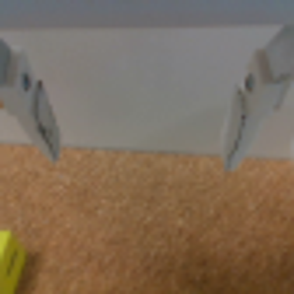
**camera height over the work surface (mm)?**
It's 256 millimetres up.

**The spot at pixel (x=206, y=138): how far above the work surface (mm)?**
Its height is 17 millimetres.

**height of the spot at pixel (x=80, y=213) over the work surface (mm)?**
Its height is 0 millimetres.

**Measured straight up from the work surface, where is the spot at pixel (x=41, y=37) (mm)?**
Its height is 108 millimetres.

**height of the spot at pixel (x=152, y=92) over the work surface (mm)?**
Its height is 62 millimetres.

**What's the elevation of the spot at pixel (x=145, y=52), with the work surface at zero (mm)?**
Its height is 99 millimetres.

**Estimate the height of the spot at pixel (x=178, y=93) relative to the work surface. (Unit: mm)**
It's 63 millimetres up.

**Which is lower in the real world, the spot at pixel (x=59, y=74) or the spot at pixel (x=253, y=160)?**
It's the spot at pixel (x=253, y=160).

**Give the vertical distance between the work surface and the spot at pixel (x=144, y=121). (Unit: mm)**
It's 32 millimetres up.

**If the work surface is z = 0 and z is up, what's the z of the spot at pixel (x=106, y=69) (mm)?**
It's 83 millimetres up.

